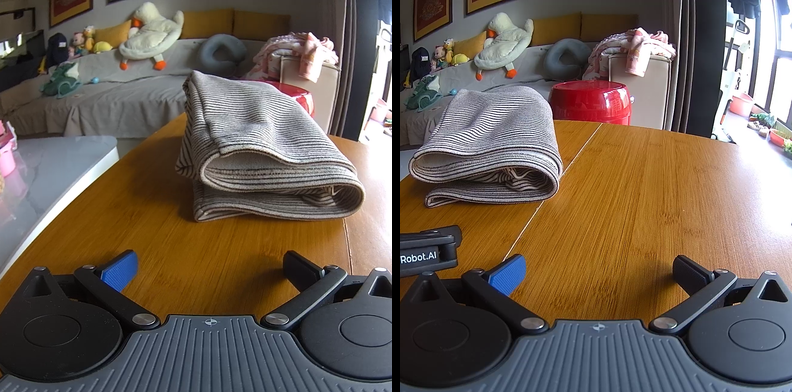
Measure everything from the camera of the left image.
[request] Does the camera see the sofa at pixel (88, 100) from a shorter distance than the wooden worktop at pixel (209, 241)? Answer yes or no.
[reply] No.
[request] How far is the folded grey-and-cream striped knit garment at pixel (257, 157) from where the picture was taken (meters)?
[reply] 0.156 m.
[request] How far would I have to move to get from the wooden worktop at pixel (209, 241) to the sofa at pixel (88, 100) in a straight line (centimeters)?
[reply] 126.4 cm.
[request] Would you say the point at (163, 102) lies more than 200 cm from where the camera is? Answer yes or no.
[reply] No.
